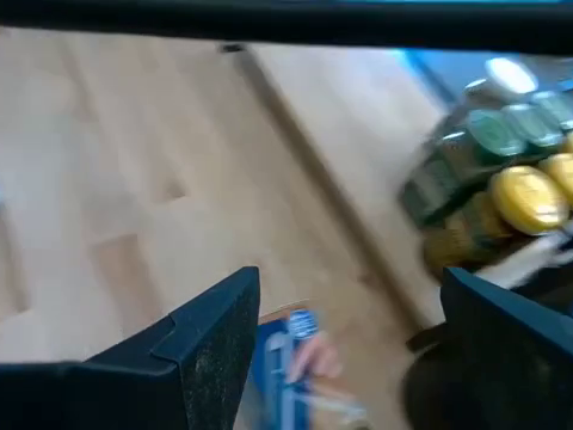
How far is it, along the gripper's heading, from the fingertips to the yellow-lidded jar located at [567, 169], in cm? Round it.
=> 19 cm ahead.
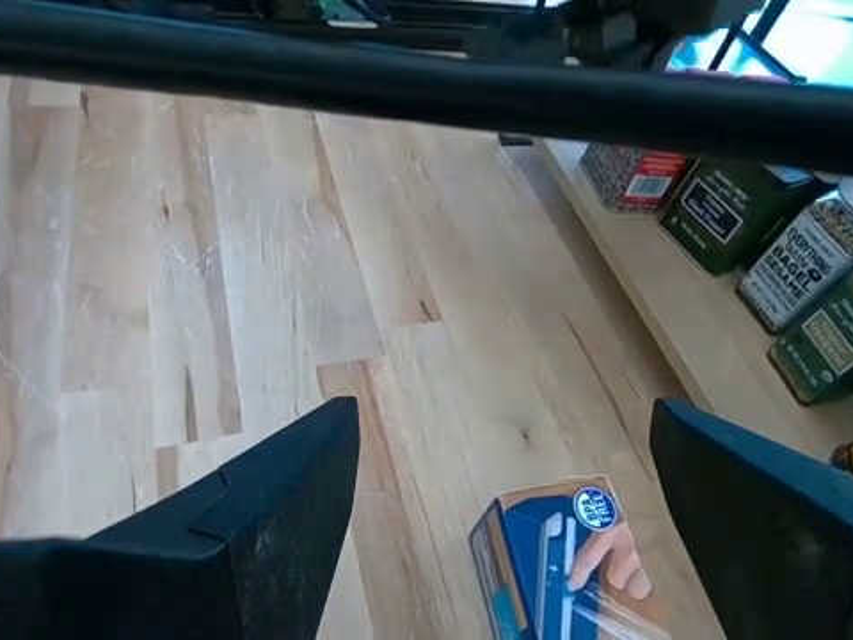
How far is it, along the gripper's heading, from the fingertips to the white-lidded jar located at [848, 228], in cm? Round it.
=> 22 cm ahead.
